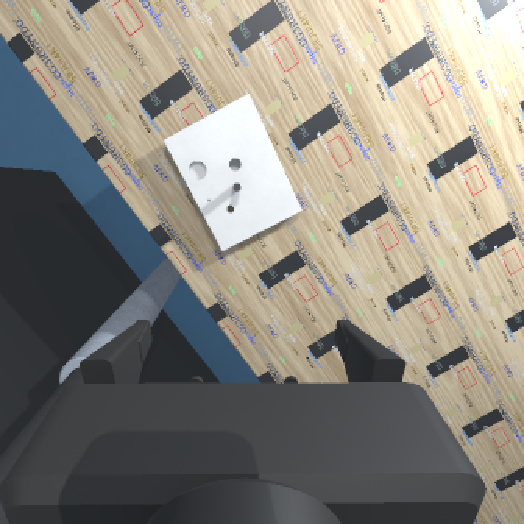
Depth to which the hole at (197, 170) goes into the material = 7 mm
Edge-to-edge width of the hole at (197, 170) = 26 mm
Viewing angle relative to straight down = 12°
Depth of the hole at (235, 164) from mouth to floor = 17 mm
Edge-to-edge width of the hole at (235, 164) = 17 mm
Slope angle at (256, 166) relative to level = 0°
